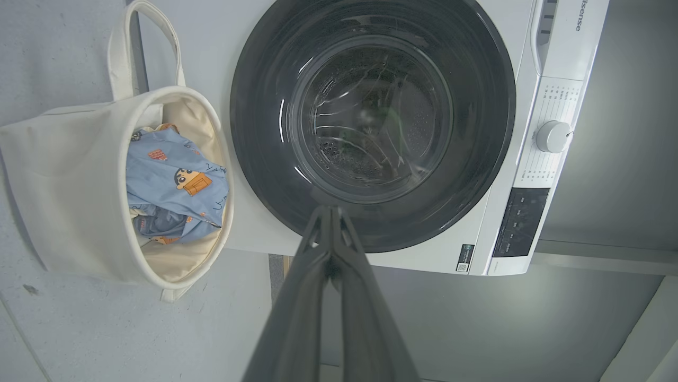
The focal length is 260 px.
Along the camera's viewing axis, pixel column 196, row 77 is 0.47 m out.
The range from the camera to pixel column 109, row 145 is 0.28 m.
From where the picture was taken, pixel column 95, row 172 is about 0.28 m away.
